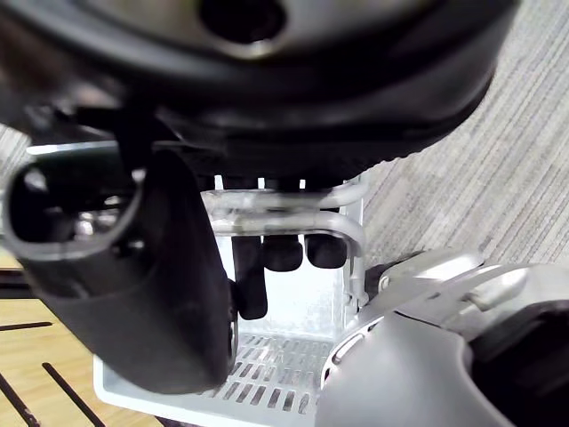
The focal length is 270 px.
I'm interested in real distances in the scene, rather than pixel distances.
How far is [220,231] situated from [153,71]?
6.2cm

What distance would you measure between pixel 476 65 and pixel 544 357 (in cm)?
10.3

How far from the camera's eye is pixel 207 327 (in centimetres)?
7.4

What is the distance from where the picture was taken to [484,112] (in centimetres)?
58.2

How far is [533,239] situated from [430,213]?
8.57 inches

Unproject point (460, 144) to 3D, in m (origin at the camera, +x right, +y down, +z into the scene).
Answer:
(0.373, -0.158, 0.583)

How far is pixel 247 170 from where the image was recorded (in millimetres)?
73

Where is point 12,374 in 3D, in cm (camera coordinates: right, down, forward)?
(-51.4, 29.5, 48.3)

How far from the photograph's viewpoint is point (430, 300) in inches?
5.54

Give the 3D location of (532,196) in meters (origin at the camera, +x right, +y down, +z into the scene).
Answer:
(0.520, -0.045, 0.567)

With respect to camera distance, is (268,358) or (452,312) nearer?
(452,312)

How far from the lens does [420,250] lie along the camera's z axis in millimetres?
581

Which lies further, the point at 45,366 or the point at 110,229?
the point at 45,366

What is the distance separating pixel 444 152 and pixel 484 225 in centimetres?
17.8

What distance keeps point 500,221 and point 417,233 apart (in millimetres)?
175

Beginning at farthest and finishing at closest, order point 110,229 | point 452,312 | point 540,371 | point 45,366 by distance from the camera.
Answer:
point 45,366, point 452,312, point 540,371, point 110,229

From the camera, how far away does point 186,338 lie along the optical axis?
0.227ft

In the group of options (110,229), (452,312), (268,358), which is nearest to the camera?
(110,229)

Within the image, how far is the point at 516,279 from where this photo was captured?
0.407 feet

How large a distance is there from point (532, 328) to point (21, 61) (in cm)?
16.3

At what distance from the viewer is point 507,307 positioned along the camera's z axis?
0.374 ft

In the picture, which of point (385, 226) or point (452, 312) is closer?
point (452, 312)

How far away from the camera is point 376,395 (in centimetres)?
10.5
